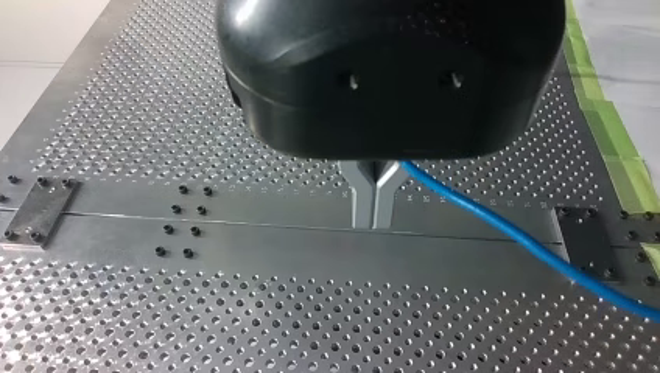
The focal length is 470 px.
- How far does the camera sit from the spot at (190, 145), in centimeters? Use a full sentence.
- The depth of the spot at (190, 145) is 62.9 centimeters.
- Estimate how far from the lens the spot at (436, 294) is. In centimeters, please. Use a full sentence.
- The camera is separated from the spot at (436, 294) by 49.2 centimeters.
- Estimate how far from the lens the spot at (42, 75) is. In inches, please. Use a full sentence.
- The spot at (42, 75) appears at a camera distance of 72.5 inches.
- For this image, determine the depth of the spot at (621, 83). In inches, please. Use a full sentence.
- The spot at (621, 83) is at a depth of 28.8 inches.
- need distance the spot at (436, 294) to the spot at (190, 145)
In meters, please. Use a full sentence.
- The Euclidean distance from the spot at (436, 294) to the spot at (190, 145) measures 0.369 meters.
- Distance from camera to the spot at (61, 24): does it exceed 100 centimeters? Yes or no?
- Yes.
